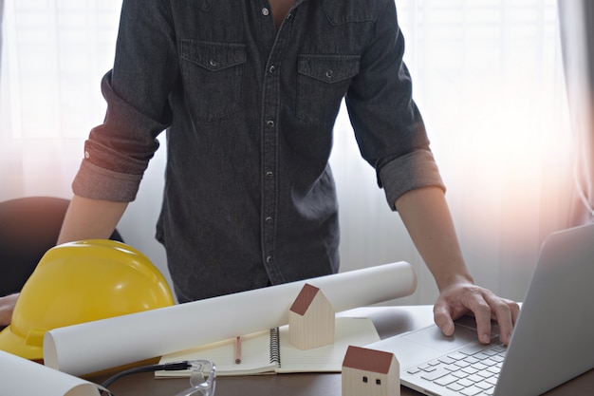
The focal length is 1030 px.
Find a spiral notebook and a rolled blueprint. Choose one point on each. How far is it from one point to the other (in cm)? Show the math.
Spiral notebook: at (278, 351), depth ≈ 160.5 cm
Rolled blueprint: at (212, 318), depth ≈ 162.3 cm
Offset across the image ≈ 11.6 cm
Depth offset = 162.3 − 160.5 = 1.8 cm
Straight-line distance = √(offset across the image² + depth offset²) = √(11.6² + 1.8²) = 11.7 cm
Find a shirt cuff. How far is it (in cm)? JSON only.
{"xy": [105, 183], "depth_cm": 191.5}
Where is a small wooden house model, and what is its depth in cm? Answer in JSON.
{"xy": [311, 319], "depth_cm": 163.2}
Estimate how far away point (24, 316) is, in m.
1.589
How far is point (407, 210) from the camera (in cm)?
204.1
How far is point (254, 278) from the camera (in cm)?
215.0
